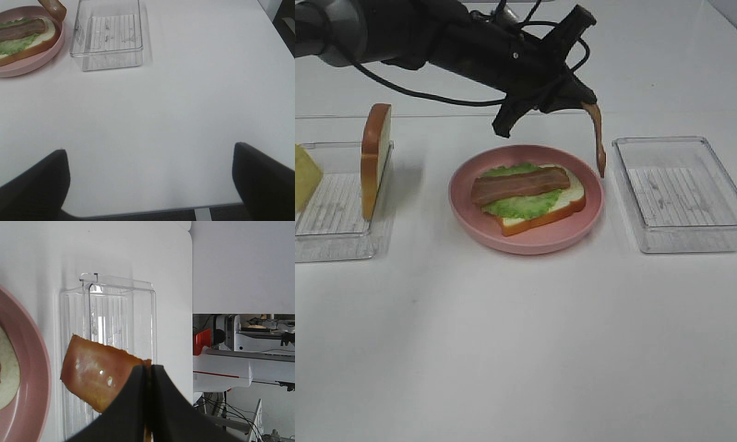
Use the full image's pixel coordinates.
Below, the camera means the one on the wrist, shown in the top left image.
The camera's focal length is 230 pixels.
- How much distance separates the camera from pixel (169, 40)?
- Approx. 481 mm.
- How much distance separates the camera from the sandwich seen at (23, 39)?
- Approx. 473 mm.
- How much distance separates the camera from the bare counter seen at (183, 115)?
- Approx. 379 mm.
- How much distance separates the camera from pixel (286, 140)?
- Approx. 345 mm.
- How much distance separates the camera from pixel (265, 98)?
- Approx. 387 mm.
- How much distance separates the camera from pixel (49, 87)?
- Approx. 430 mm.
